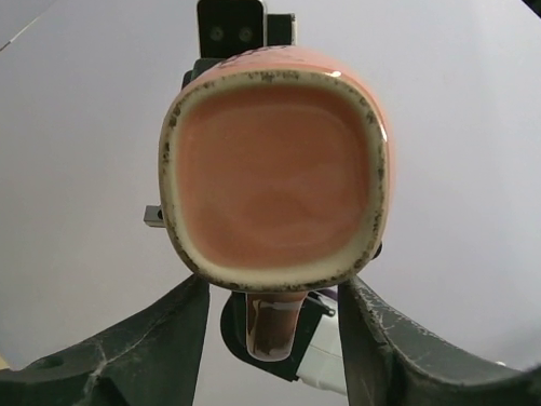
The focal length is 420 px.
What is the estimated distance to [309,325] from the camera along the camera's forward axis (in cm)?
28.8

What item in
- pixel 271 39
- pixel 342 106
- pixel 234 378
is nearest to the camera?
pixel 342 106

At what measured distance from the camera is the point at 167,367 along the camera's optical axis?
98 mm

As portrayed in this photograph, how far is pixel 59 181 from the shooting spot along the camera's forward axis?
0.656 m

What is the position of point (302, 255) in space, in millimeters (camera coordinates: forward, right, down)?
(85, 7, 11)

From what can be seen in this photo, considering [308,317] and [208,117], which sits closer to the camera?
[208,117]

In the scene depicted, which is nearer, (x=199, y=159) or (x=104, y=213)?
(x=199, y=159)

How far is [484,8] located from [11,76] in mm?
750

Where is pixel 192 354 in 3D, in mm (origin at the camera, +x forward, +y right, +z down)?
(122, -22, 44)

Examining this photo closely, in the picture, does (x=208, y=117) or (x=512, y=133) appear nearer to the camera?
(x=208, y=117)

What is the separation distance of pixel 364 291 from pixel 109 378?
7.5 cm

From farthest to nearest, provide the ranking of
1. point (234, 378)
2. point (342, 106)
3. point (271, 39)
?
point (234, 378), point (271, 39), point (342, 106)

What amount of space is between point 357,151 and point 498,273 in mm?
628

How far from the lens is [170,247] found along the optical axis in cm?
63.6

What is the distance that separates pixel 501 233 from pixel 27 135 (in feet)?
2.426

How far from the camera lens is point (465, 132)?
62.4 centimetres

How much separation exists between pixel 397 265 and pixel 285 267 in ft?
1.853

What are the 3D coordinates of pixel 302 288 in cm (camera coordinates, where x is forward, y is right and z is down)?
(8.5, 0.7, 1.7)

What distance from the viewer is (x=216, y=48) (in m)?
0.271

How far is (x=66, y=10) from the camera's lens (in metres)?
0.686

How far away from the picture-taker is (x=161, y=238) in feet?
2.094

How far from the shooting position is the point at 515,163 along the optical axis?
61.6cm

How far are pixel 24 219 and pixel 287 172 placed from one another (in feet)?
2.245
